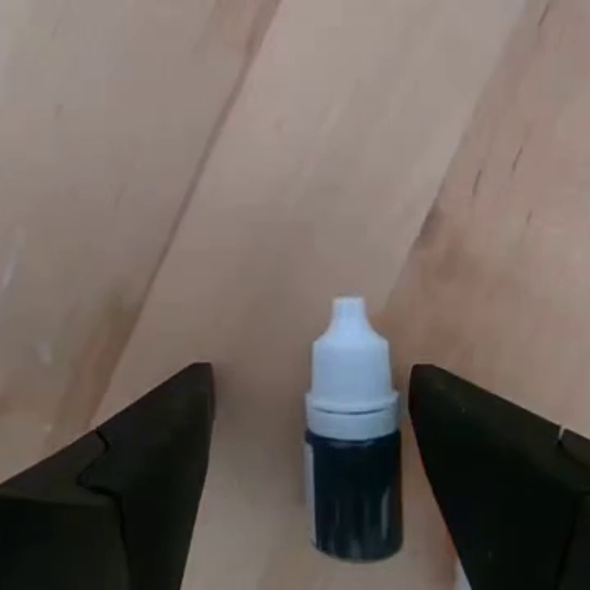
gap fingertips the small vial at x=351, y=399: 13 mm.
